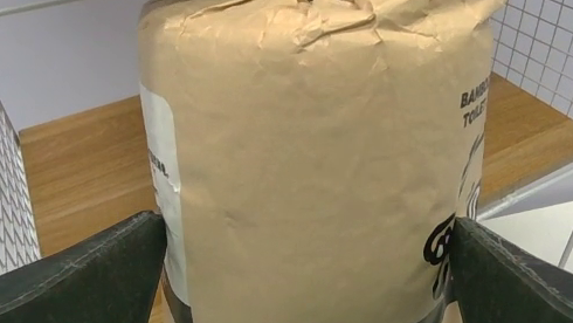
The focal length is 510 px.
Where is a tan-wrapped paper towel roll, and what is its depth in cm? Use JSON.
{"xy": [316, 66], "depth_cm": 10.0}
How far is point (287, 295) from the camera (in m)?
0.12
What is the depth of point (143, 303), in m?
0.13
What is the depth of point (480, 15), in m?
0.11
